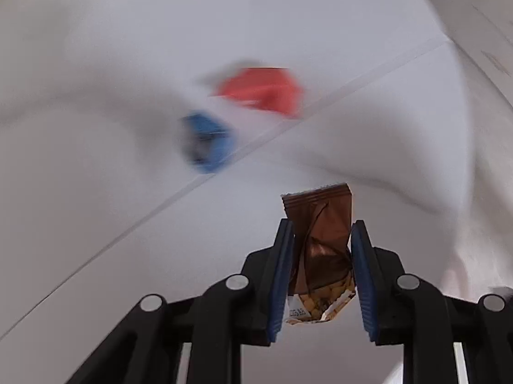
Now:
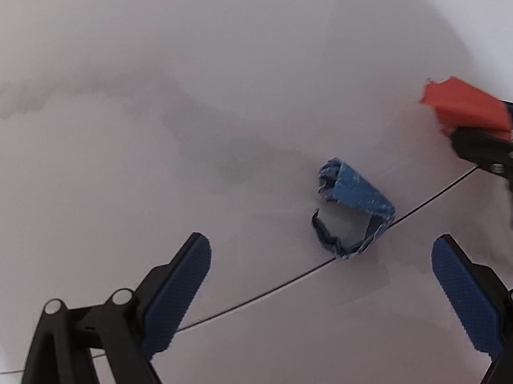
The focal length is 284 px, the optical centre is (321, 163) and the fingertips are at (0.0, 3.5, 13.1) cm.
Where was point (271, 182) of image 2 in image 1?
[166, 134]
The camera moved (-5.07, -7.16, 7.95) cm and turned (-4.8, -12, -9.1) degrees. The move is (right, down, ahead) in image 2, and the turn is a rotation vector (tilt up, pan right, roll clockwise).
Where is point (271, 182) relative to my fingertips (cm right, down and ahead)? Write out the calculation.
In image 1: (166, 134)
Lens distortion: too large to triangulate
Depth ≈ 15.7 cm
Right of the camera = (x - centre x) × depth / focal length = (271 - 321) × 15.7 / 284 = -2.8 cm
Down from the camera = (y - centre y) × depth / focal length = (182 - 163) × 15.7 / 284 = 1.1 cm
Offset = (right, down, depth) - fingertips = (-2.8, 1.1, 15.7) - (0.0, 3.5, 13.1) = (-2.8, -2.4, 2.6) cm
If I closed now, would that point be between the fingertips? no
